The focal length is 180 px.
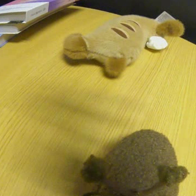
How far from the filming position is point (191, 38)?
1.701ft

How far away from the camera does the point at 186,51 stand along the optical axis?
0.39 metres

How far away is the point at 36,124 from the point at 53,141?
0.04 m

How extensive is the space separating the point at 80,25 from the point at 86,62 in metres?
0.17

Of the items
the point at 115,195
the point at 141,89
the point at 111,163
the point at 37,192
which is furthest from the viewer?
the point at 141,89

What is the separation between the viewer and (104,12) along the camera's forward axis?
1.649 feet

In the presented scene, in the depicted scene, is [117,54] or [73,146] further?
[117,54]

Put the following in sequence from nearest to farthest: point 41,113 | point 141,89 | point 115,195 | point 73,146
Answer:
point 115,195, point 73,146, point 41,113, point 141,89

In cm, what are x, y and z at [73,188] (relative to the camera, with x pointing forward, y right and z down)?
(16.2, -3.2, 9.9)

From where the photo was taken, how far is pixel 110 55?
0.27 meters

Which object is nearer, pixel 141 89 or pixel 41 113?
pixel 41 113

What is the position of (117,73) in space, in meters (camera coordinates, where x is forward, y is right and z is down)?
(0.276, 0.028, -0.043)

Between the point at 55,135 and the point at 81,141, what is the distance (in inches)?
1.30

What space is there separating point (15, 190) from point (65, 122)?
0.353 ft

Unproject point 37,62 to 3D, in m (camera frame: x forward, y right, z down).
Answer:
(0.298, -0.110, -0.074)

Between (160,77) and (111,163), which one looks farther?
(160,77)

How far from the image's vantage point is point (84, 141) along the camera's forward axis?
0.20 metres

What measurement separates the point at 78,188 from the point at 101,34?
0.25 m

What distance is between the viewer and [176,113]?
0.24m

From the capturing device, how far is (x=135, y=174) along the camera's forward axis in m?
0.12

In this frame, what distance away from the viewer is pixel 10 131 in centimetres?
20.5

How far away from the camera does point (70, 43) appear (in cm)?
26.9

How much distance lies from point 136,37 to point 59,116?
0.661 feet
